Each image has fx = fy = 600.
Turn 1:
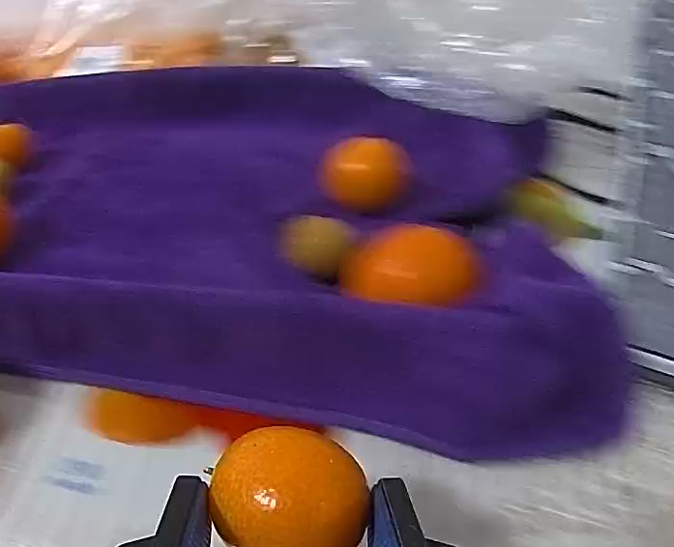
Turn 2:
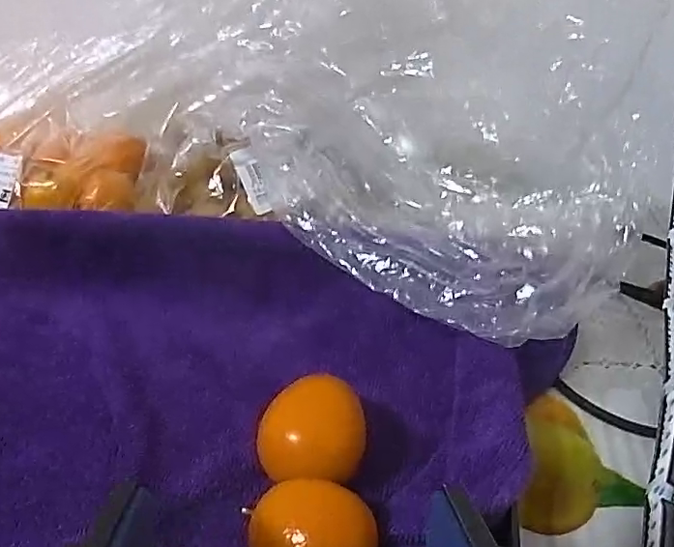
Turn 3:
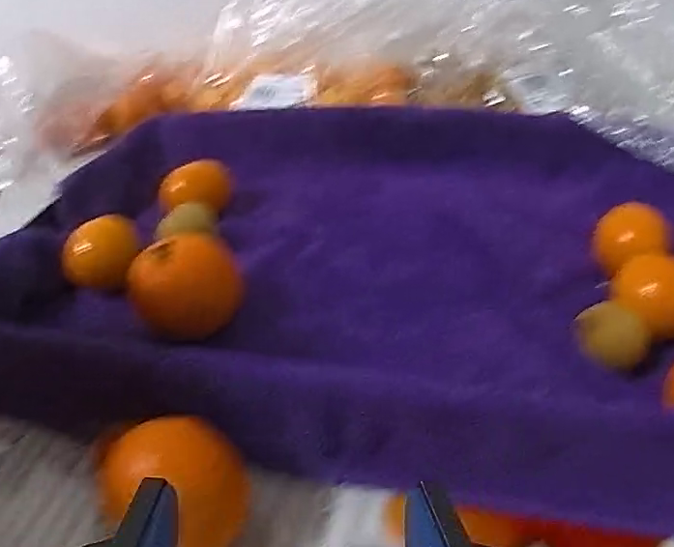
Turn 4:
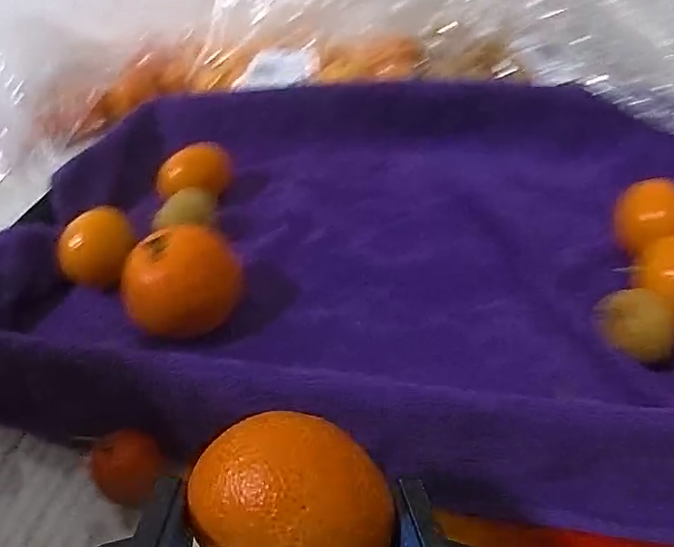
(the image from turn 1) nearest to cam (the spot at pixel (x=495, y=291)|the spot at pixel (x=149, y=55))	The spot at pixel (x=495, y=291)
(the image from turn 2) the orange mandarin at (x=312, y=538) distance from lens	13.2 cm
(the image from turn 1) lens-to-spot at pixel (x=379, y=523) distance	10.3 cm
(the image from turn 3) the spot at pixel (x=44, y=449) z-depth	19.1 cm
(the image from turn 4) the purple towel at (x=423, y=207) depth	26.0 cm
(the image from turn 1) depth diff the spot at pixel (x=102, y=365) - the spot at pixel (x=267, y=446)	6.6 cm
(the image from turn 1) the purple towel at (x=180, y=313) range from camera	16.5 cm
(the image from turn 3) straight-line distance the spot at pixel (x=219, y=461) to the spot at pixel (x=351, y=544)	4.5 cm
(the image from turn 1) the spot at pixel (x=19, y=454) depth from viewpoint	16.0 cm
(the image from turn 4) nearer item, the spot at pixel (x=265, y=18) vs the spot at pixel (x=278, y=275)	The spot at pixel (x=278, y=275)
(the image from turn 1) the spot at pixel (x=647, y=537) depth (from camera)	13.7 cm
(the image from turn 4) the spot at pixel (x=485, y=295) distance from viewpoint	20.8 cm
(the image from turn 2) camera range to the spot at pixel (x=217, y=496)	16.5 cm
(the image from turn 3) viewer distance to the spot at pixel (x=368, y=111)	32.2 cm
